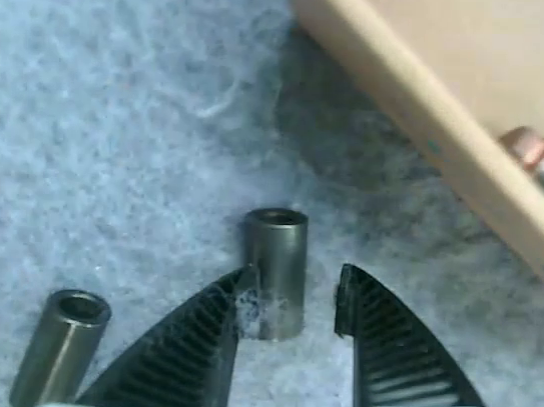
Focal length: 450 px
### So how far away from us is the surface at (145, 181) in this picture (metres)?
0.135

### How far is the surface at (329, 193) from where the picture was taken (metres)?
0.133

### From the surface at (512, 259), how far is the surface at (228, 268) (metres)?
0.087

